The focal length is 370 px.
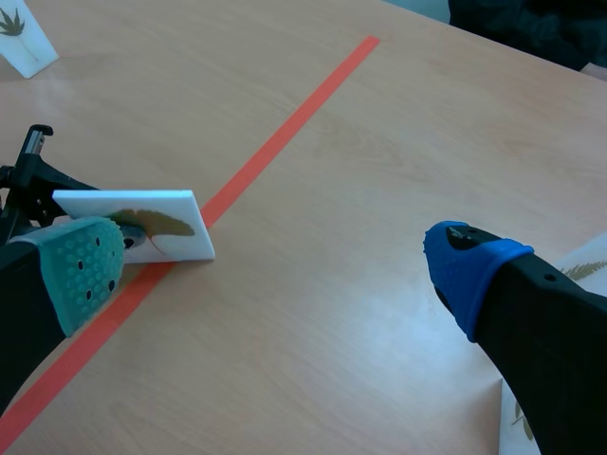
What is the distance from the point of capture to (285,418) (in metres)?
0.27

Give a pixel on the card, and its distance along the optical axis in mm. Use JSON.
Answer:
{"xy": [142, 219], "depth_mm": 267}

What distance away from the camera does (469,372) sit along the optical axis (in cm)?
29.8

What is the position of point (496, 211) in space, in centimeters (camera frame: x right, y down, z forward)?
(19.2, -1.4, 37.8)

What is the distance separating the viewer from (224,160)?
390 millimetres

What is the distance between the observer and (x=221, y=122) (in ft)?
1.37

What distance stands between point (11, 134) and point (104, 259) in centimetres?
40.7

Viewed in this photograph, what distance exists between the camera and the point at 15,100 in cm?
41.7

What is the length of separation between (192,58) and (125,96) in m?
0.10

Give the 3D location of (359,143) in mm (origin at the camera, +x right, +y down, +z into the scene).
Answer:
(56, -91, 413)

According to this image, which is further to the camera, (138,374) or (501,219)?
(501,219)

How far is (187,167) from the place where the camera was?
15.07 inches

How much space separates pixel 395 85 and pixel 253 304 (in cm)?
32.6

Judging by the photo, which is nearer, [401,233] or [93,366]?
[93,366]

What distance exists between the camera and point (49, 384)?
10.79 inches

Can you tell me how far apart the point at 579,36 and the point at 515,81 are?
0.957ft

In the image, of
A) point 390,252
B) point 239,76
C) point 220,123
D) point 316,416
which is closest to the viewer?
point 316,416

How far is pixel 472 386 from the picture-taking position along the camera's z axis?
0.960 feet
